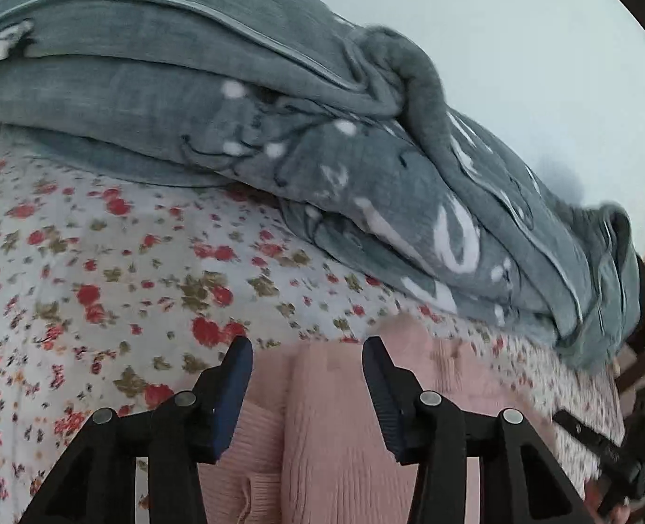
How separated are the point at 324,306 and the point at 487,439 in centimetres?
20.0

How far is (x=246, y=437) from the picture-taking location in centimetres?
13.1

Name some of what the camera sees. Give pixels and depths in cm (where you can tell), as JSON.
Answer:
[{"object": "white wall", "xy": [524, 37]}, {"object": "grey quilt", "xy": [199, 84], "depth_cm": 18.4}, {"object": "bunched grey blanket", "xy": [237, 99], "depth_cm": 20.3}, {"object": "flowered bedsheet", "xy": [77, 249], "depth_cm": 16.6}, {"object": "pink ribbed garment", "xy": [326, 437]}]

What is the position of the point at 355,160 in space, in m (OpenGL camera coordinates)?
(0.029, 0.087, -0.236)

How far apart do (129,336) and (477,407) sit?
316 millimetres

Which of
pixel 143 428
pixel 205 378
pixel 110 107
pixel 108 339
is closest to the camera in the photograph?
pixel 143 428

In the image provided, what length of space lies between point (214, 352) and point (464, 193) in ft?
0.974

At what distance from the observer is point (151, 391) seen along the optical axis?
136 millimetres

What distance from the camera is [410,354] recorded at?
0.237 meters

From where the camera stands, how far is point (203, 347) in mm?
177

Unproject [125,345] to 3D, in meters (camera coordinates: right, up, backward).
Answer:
(-0.123, -0.052, -0.145)

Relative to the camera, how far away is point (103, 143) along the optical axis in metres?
0.209

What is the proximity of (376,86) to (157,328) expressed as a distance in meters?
0.290

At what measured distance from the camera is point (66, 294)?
139 millimetres

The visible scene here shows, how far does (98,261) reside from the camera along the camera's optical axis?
0.172m

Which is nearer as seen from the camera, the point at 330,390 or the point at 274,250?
the point at 330,390

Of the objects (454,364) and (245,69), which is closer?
(245,69)

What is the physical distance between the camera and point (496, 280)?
33.1cm
